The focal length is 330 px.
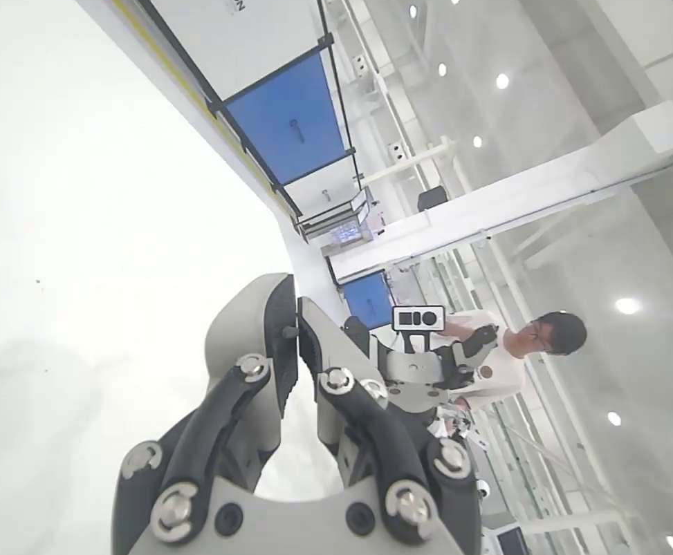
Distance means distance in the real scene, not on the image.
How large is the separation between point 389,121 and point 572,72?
2.51 meters

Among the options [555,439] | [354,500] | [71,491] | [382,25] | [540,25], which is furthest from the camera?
[382,25]

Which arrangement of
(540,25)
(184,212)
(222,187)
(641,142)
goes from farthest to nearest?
(540,25) → (641,142) → (222,187) → (184,212)

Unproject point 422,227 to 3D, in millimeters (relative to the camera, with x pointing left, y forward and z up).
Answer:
(-961, 3802, 561)

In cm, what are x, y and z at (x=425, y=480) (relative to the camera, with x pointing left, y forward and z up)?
(-1.9, 6.7, -4.3)

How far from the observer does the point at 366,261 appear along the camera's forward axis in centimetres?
403.0

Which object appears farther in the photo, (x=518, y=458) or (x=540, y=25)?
(x=518, y=458)

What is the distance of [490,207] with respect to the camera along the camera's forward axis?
11.554 ft

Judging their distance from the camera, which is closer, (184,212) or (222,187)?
(184,212)

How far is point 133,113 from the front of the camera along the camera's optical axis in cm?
30.6

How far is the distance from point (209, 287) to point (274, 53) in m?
2.10

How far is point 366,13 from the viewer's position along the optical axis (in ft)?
17.80

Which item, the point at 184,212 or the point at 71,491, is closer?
the point at 71,491

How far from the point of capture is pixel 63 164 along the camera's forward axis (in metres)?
0.20

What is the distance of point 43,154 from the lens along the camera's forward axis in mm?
184

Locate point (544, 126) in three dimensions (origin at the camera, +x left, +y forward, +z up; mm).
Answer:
(-2209, 3781, 1621)

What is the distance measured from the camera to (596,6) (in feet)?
9.24

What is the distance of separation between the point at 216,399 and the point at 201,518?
26 millimetres

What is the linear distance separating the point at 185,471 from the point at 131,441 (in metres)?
0.16

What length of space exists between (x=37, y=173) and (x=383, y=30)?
665.9 cm

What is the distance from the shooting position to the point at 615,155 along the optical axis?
2896 mm

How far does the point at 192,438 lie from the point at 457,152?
19.045 feet

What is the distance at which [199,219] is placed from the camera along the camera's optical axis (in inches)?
14.85
